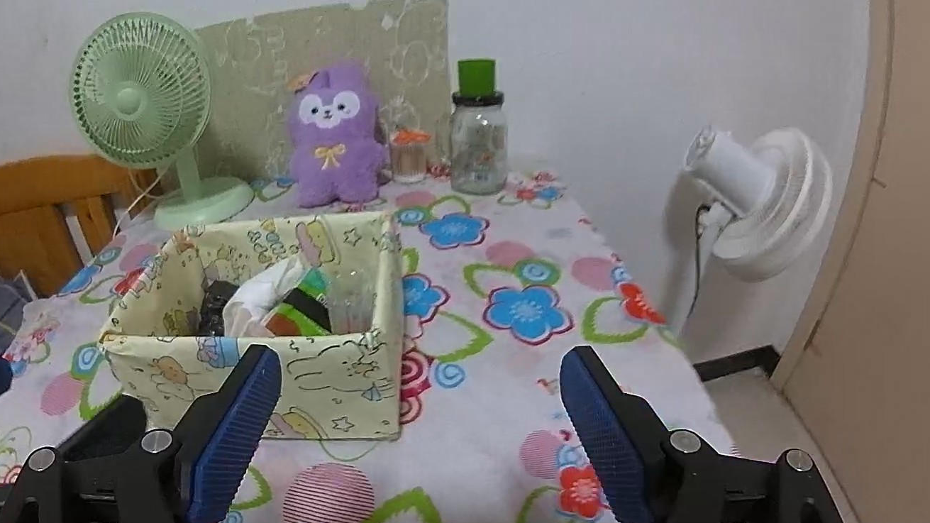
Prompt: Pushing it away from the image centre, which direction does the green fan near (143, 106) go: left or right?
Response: Left

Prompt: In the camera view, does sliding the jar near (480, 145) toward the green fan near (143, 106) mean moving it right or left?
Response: Left

